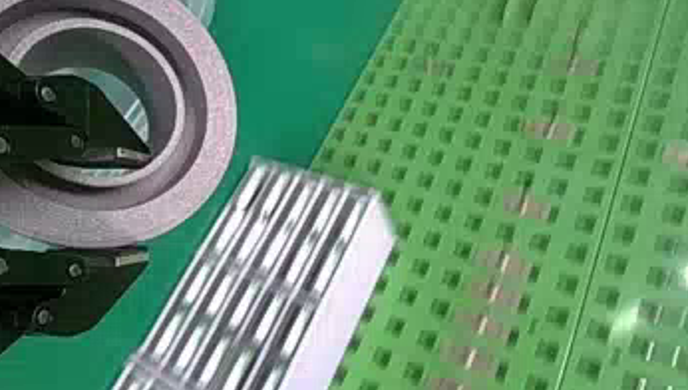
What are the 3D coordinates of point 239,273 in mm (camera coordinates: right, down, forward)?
(-144, 108, 581)

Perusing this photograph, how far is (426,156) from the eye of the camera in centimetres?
78.0

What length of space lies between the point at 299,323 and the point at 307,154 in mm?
381

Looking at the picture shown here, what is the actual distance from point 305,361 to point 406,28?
2.426 ft

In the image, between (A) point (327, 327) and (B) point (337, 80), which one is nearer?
(A) point (327, 327)

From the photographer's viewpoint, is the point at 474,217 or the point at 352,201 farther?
the point at 474,217

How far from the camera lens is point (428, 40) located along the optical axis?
0.922 m

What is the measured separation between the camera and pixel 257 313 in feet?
1.786

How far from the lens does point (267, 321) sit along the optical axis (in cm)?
53.5

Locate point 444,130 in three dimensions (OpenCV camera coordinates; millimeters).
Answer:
(182, -117, 797)

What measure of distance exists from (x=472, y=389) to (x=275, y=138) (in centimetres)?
48.2

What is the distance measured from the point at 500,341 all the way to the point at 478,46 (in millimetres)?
572

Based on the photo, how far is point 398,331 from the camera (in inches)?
25.46

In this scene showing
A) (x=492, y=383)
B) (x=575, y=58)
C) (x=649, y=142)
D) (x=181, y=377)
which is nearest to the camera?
(x=181, y=377)

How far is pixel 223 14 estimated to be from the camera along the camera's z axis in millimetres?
563

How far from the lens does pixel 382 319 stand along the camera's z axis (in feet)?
2.151

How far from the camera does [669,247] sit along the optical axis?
1.983 ft

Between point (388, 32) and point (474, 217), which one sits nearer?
point (474, 217)

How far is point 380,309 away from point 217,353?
255 millimetres

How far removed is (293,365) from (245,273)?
144 mm

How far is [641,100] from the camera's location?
72.4cm

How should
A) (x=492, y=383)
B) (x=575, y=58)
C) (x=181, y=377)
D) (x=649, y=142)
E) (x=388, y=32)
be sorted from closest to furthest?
(x=181, y=377)
(x=492, y=383)
(x=649, y=142)
(x=575, y=58)
(x=388, y=32)

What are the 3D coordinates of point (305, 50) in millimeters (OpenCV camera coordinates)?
(-67, -245, 733)
